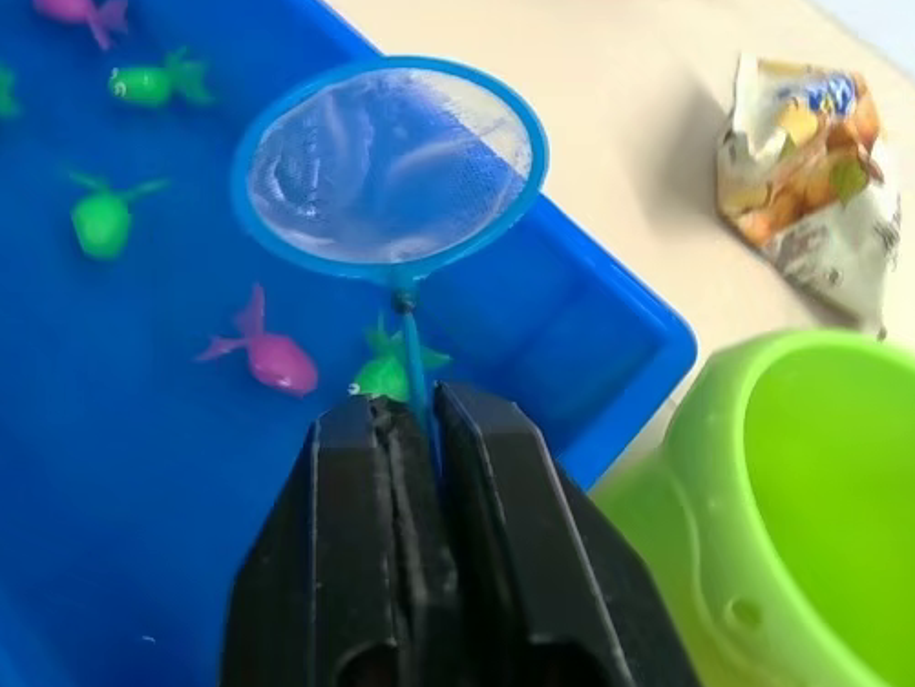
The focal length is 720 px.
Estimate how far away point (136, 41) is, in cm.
29.7
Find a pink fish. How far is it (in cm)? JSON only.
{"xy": [262, 359], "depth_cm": 23.5}
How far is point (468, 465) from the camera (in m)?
0.072
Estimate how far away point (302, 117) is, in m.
0.183
